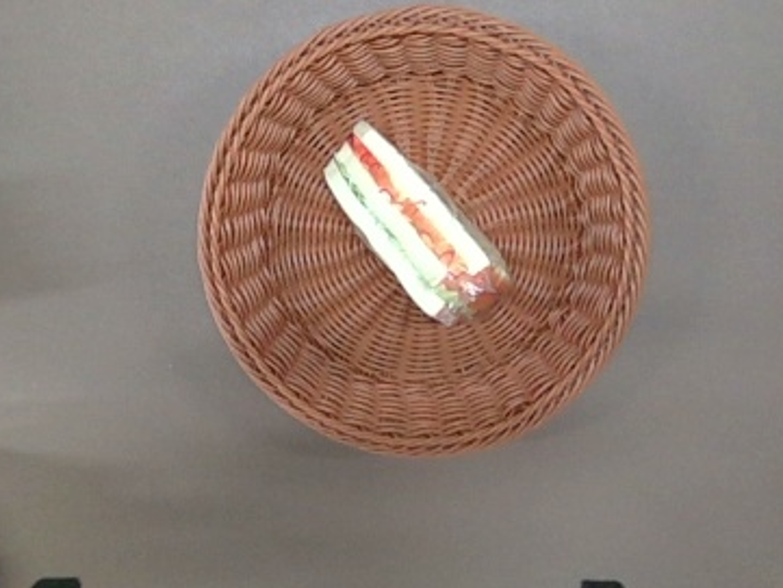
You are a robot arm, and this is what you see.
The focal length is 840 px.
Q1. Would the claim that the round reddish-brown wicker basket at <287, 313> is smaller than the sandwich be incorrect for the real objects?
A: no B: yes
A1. B: yes

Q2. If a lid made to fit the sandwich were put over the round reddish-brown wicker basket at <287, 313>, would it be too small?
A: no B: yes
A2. B: yes

